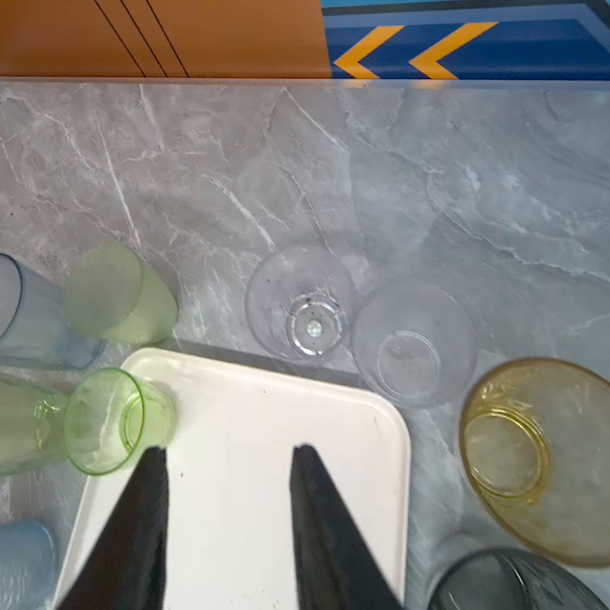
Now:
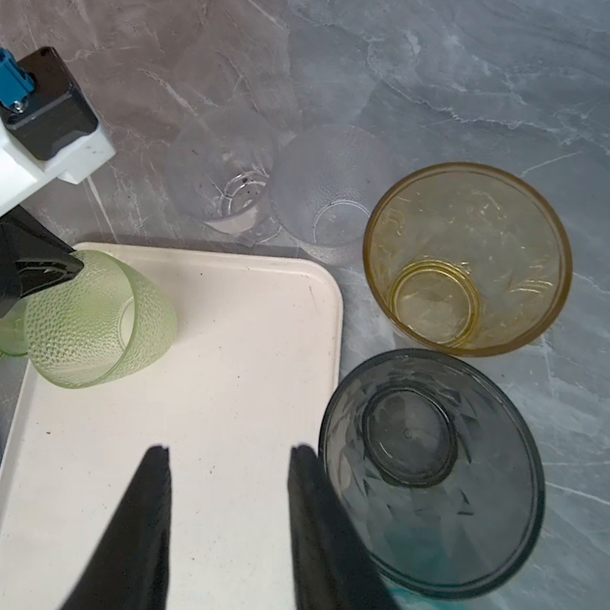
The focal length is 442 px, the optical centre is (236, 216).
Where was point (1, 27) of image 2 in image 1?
[71, 120]
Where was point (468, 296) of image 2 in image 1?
[537, 449]
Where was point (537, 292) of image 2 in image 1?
out of view
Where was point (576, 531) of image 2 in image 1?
out of view
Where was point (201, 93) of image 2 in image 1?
[265, 206]
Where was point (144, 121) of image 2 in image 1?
[209, 227]
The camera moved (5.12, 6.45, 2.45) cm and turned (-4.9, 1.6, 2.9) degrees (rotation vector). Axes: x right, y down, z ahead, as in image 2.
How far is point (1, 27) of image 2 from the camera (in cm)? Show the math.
In image 1: (71, 120)
Lens distortion: small, but non-square pixels can throw off triangulation
Depth ≈ 58.1 cm
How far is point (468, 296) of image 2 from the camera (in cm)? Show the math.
In image 1: (537, 449)
Lens distortion: small, but non-square pixels can throw off triangulation
Depth ≈ 31.0 cm
